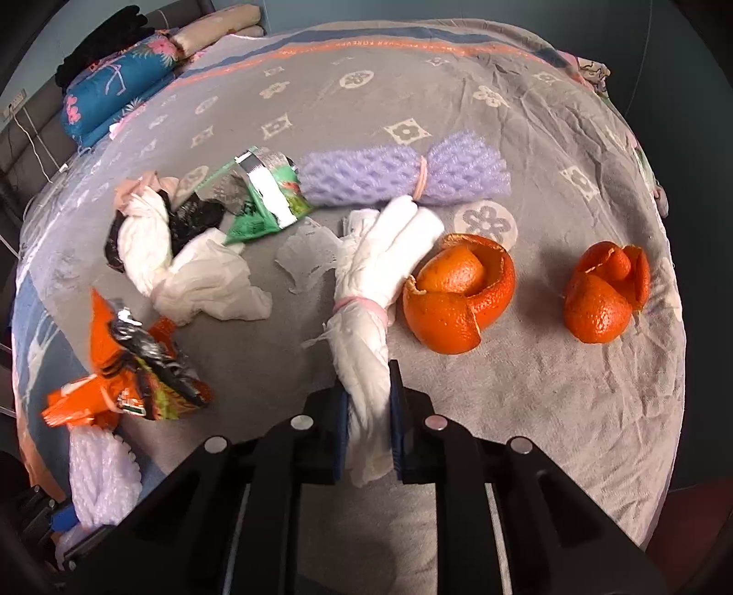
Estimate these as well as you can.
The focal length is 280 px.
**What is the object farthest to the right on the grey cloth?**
It is an orange citrus peel that has been partly opened up.

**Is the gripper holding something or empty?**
Holding something

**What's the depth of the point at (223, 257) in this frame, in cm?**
15.3

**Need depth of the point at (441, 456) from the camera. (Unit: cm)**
6.7

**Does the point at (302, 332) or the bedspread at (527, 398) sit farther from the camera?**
point at (302, 332)

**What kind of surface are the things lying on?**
They are lying on a grey patterned cloth that looks like a bed cover.

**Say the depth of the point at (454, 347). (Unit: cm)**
11.4

